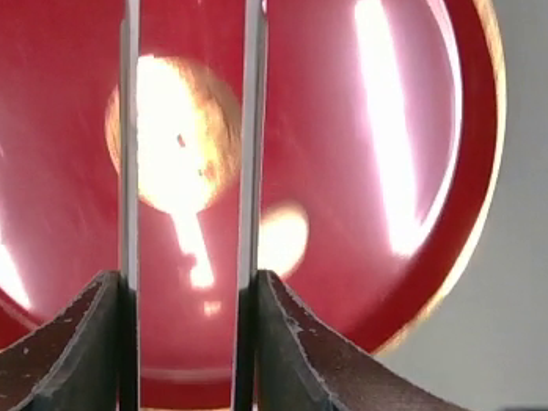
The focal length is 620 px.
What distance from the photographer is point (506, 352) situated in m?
0.359

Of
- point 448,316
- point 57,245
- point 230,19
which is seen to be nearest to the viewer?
point 230,19

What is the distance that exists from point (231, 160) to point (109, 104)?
6.8 cm

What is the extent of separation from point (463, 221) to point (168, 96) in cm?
15.7

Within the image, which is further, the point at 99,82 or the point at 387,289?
the point at 387,289

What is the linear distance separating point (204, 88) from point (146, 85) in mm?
29

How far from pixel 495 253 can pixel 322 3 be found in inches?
6.27

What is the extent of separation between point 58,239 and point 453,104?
0.214m

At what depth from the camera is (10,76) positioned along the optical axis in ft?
0.966

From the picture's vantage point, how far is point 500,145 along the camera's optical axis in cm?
29.4

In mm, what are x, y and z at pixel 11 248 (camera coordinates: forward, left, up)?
(323, 143, -24)

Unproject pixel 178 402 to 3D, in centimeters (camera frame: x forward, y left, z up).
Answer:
(33.9, 5.4, -11.0)

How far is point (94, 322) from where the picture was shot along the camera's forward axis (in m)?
0.104

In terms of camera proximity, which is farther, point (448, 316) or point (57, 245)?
point (448, 316)

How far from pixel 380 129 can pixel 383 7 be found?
0.058 meters

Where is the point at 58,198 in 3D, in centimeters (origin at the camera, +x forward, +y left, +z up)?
(31.6, 11.4, 0.4)

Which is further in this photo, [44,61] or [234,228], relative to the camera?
[234,228]

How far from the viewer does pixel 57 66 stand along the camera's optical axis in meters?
0.294

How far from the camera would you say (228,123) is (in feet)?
1.007

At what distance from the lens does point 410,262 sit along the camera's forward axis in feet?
1.090

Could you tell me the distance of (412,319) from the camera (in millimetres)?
319

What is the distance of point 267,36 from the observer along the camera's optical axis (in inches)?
11.61

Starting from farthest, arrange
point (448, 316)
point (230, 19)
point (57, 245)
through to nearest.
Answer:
point (448, 316), point (57, 245), point (230, 19)
